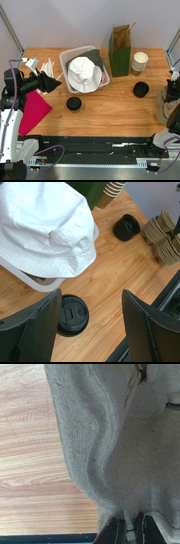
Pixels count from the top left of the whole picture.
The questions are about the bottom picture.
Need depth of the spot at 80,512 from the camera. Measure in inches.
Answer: 13.5 inches
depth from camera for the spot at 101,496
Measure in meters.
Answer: 0.130 meters
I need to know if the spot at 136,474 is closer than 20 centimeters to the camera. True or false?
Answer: true
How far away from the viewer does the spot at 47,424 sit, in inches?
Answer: 11.1 inches
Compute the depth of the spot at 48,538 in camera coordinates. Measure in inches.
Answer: 15.2 inches
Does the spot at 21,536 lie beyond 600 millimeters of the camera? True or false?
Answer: false
